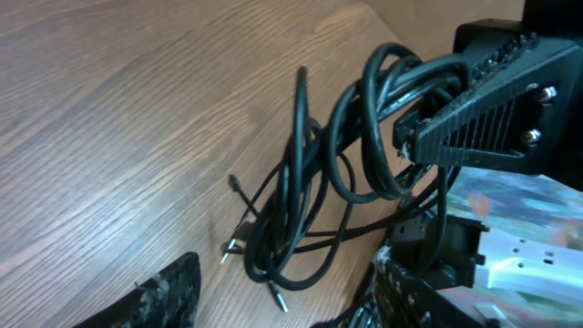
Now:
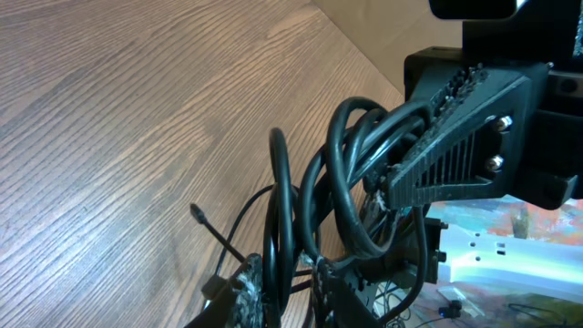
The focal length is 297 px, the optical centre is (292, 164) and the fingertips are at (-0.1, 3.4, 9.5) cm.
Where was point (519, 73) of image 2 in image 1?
[573, 42]
